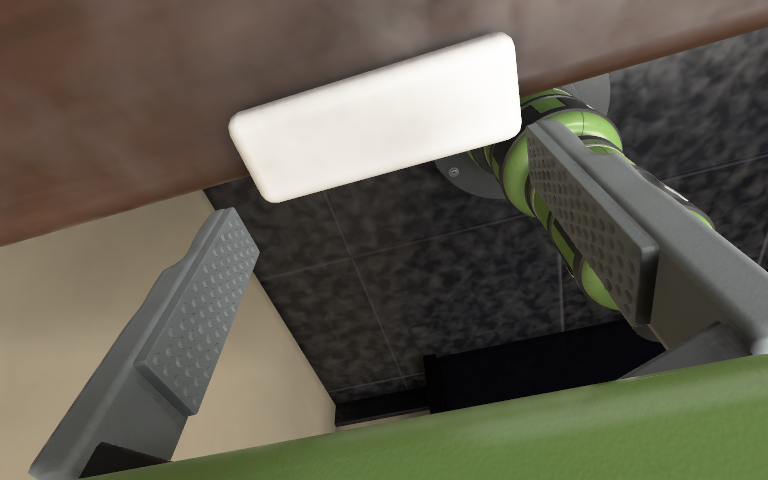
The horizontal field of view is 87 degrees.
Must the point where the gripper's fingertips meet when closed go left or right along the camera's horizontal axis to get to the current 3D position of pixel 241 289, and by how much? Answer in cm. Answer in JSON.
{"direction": "left", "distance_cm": 4.7}

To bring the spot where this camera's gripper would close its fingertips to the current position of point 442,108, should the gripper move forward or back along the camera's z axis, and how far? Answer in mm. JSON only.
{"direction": "forward", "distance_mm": 41}

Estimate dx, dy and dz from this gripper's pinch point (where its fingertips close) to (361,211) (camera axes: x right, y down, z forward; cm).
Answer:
(-6.1, -6.2, 96.3)

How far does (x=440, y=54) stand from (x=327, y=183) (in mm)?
81

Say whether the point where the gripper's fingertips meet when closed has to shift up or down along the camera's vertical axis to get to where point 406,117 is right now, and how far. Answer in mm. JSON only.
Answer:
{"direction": "up", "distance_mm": 41}

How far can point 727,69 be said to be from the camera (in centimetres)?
91.8

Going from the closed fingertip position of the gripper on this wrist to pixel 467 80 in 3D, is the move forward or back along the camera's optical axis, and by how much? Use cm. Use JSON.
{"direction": "forward", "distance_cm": 3.5}

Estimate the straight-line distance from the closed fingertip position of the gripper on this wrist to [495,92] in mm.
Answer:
82

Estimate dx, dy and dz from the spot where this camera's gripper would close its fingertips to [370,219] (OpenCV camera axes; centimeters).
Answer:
(-3.6, -4.1, 97.9)

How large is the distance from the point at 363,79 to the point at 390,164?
4.2 cm

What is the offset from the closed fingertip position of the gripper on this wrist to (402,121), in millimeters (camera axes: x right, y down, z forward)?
(10, -40, 44)

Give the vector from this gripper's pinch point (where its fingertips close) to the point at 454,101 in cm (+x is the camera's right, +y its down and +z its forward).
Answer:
(3.4, -4.7, 4.0)

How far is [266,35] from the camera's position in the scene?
184 mm

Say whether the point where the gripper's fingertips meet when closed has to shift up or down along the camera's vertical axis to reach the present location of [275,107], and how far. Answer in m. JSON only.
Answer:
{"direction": "up", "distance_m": 0.046}

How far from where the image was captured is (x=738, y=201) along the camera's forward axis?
1.121 metres

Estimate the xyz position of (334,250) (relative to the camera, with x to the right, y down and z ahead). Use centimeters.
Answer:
(-14.6, 3.1, 118.2)

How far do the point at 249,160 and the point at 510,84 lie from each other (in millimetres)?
129

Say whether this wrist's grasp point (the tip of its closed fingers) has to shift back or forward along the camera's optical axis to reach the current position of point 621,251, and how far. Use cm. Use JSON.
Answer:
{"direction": "back", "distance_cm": 6.3}

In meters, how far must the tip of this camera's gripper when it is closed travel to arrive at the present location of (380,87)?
0.063

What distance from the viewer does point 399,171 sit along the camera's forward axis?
104.2cm
